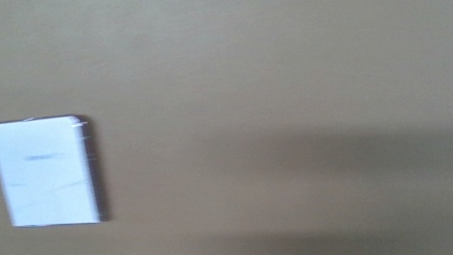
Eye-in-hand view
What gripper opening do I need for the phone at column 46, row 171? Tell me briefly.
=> About 3 inches across.
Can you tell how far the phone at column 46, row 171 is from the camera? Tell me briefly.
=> Depth: 12 inches.
